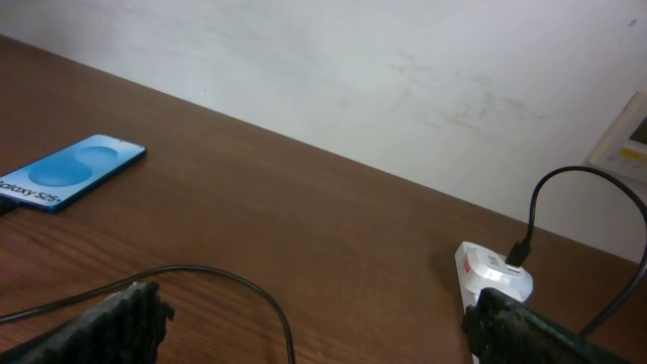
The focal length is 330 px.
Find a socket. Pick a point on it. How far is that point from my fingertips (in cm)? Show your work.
Where the fingertips would meet: at (319, 301), depth ≈ 9.5 cm
Socket: at (489, 275), depth ≈ 34.0 cm
Ahead = object depth - fingertip depth = 34.0 - 9.5 = 24.5 cm
Right of the fingertips ≈ 17.6 cm
Down from the fingertips ≈ 6.4 cm
Straight-line distance = √(ahead² + right² + down²) = √(24.5² + 17.6² + 6.4²) = 30.8 cm
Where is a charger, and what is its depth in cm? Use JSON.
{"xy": [233, 278], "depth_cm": 31.1}
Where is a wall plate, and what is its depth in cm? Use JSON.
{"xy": [631, 137], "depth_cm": 50.5}
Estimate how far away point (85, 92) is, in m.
0.572
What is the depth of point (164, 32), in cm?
61.6
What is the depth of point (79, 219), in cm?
32.1
